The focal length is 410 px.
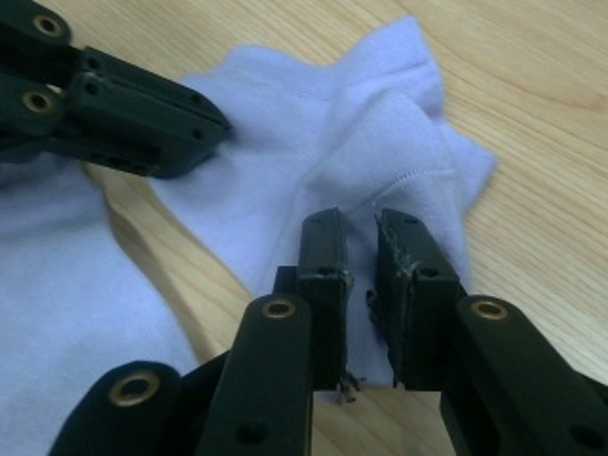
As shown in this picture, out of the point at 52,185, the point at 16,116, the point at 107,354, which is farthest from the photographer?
the point at 52,185

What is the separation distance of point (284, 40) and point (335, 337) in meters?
0.121

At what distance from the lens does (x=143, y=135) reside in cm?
10.5

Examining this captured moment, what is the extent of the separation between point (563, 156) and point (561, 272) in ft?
0.128

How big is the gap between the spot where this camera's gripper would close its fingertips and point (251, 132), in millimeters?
42

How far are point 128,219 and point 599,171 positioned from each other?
146 millimetres

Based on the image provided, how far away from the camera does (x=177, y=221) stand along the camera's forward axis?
127mm

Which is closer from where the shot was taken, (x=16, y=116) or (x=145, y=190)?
(x=16, y=116)

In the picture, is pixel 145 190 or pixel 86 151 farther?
pixel 145 190

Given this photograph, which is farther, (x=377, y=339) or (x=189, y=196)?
(x=189, y=196)

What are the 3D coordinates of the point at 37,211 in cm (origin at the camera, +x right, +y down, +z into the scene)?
(-7.9, -0.5, 12.5)

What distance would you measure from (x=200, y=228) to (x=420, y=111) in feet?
0.218

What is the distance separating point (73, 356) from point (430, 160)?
10.0 cm

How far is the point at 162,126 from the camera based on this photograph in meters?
0.104

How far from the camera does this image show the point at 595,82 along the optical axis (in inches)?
5.40

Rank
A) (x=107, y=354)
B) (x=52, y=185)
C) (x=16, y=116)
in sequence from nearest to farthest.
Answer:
(x=16, y=116)
(x=107, y=354)
(x=52, y=185)

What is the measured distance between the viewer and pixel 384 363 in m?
0.092

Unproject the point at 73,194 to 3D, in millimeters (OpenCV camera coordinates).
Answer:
(-69, -10, 126)

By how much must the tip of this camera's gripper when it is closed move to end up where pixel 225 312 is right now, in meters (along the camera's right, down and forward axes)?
(-0.035, 0.017, 0.004)

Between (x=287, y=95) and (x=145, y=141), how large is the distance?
0.135ft

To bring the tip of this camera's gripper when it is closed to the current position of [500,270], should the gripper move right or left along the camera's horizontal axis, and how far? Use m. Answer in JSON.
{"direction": "right", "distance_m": 0.043}

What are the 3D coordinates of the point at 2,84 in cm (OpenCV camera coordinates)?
(-5.9, -2.8, 8.2)

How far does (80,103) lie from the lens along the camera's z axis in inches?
3.58

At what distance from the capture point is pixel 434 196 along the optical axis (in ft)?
0.303

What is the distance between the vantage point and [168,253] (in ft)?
0.405

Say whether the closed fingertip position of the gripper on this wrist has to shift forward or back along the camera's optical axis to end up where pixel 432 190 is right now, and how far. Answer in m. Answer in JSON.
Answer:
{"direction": "back", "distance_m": 0.020}

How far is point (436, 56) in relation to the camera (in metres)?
0.146
